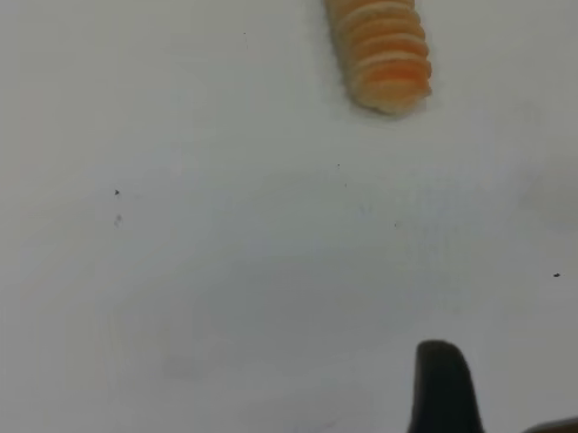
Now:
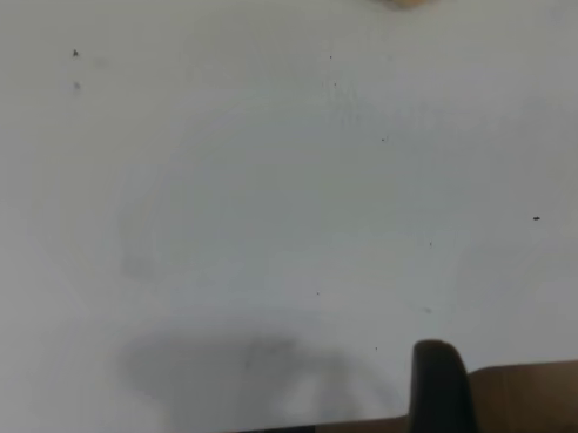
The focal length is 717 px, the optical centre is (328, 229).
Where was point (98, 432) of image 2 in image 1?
out of view
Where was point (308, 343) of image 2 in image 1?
[351, 420]
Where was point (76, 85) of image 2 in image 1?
[119, 217]
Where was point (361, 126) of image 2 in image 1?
[373, 216]
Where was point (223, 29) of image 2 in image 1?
[242, 156]
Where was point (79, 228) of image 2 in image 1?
[124, 337]
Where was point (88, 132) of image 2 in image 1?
[130, 253]
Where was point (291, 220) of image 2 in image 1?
[320, 305]
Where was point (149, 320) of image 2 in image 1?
[194, 416]
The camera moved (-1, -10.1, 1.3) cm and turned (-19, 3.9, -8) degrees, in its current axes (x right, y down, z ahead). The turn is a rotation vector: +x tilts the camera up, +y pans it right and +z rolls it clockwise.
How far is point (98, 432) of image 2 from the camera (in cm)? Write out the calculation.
Match in image 1: out of view, so can't triangulate
Depth by eye ≈ 41.2 cm
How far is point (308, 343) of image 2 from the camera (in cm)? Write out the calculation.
Match in image 1: (351, 420)
Lens distortion: small
Corrected for the turn = (351, 420) rotated by (19, -3.9, 8) degrees = (292, 176)
Shift in y = 176 - 343 = -167 px
Pixels from centre = 176 - 229 = -53 px
Depth = (focal length · move down - pixels from centre · move ahead) / shift = (717 · (-10.1) - (-53) · 1.3) / (-167) = (-7241.7 - (-68.9)) / (-167) = -7172.8 / (-167) = 43.0 cm
